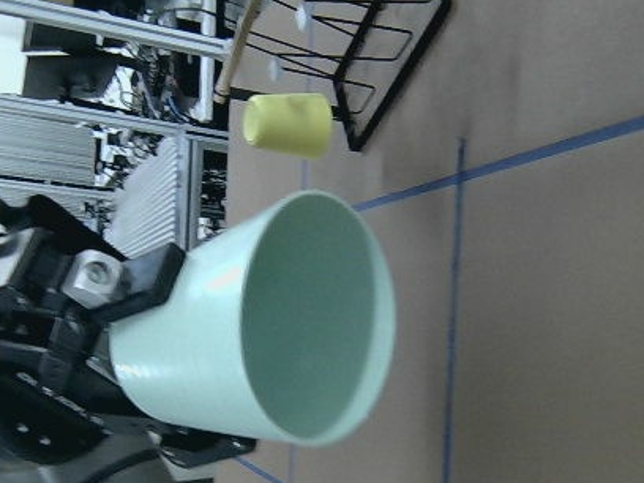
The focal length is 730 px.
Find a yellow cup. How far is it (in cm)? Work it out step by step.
Position in the image: (292, 123)
Opposite edges: (243, 126), (332, 126)
Size in pixels = 332 - 243 = 89 px
True size: about 10.1 cm
Depth = focal length * true size / size in pixels = 730 * 10.1 / 89 = 82.8 cm
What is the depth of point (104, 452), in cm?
43.0
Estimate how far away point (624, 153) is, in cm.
53.1
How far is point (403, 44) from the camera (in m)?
0.830
